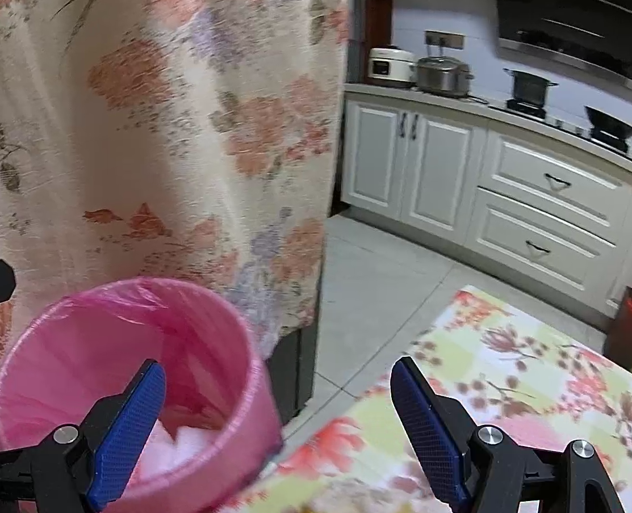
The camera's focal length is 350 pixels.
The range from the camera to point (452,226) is 165.9 centimeters.
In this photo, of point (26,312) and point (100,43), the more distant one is point (26,312).
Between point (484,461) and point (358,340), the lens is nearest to point (484,461).
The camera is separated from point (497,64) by 159.1 centimeters.
